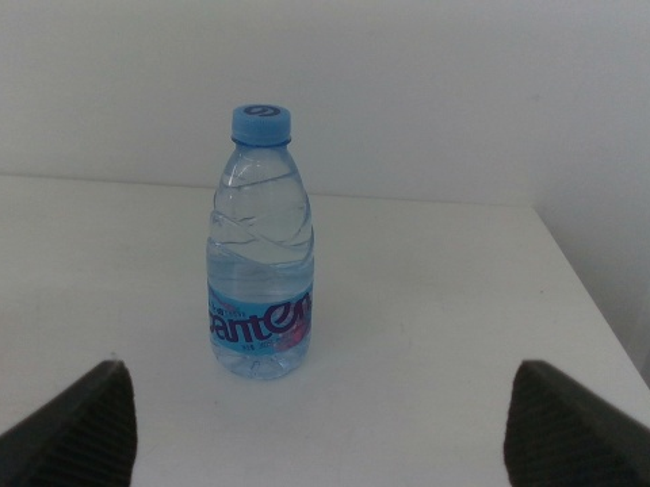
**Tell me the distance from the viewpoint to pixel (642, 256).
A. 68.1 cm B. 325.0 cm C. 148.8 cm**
A

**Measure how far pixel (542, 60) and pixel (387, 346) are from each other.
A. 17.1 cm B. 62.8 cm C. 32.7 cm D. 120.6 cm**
C

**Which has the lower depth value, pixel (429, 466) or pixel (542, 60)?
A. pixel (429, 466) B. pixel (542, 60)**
A

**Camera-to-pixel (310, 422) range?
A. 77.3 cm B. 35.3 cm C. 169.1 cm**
B

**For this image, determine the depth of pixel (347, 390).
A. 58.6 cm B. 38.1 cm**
B

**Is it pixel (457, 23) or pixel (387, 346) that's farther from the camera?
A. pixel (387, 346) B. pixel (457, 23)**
B

